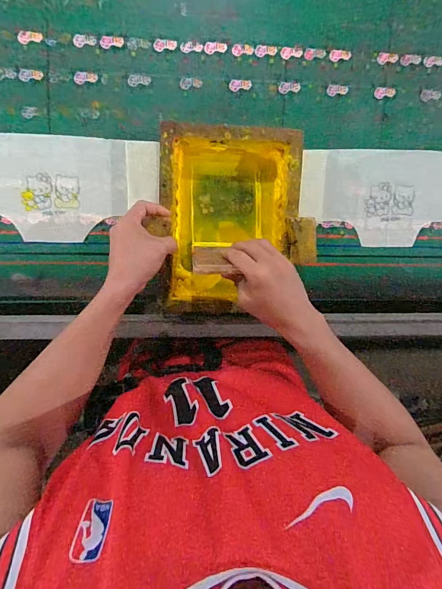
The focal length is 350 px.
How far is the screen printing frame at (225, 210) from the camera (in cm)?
53.3
